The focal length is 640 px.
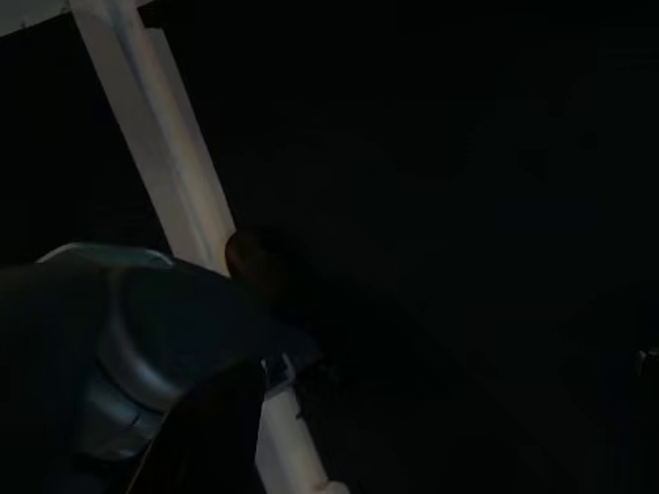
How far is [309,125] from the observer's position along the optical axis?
0.644 m

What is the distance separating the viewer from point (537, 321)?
2.077ft

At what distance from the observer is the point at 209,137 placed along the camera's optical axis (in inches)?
25.96

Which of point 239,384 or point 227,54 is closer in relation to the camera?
point 239,384

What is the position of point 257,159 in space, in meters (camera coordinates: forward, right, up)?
(0.655, -0.071, 0.087)

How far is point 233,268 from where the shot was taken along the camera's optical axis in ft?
2.170

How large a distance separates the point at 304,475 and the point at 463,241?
0.304 meters

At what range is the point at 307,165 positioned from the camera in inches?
25.53

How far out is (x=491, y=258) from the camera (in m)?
0.633

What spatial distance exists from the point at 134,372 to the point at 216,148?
403 mm

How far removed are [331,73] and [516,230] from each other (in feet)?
0.785

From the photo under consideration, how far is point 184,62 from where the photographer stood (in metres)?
0.656

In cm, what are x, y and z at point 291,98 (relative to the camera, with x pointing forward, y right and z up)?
(64.4, -3.6, 14.6)

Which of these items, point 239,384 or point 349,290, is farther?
point 349,290

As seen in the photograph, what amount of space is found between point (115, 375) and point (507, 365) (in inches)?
17.83

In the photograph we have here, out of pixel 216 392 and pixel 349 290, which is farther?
pixel 349 290

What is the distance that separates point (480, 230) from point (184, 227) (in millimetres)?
299

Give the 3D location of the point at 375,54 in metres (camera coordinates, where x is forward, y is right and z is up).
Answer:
(0.628, 0.045, 0.186)

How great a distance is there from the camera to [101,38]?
666 mm

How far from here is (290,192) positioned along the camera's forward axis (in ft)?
2.145

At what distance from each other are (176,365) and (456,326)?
0.413 meters
